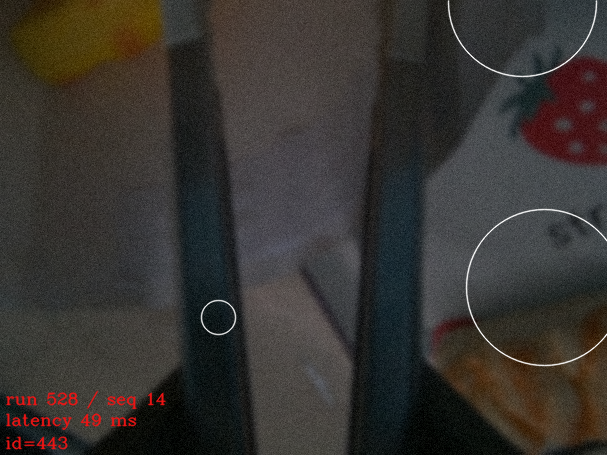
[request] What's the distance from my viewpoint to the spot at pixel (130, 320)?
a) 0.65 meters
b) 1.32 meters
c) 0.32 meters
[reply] c
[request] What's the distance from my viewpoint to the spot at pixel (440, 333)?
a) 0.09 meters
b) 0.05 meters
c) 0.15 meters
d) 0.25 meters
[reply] d
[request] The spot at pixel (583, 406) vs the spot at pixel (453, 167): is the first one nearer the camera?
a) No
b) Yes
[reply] b
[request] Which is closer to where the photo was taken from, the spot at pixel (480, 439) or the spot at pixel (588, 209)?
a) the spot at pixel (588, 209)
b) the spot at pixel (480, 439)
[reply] b
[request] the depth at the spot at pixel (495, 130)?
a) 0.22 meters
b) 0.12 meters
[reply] a
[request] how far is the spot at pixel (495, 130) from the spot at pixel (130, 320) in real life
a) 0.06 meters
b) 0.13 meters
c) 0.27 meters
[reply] c
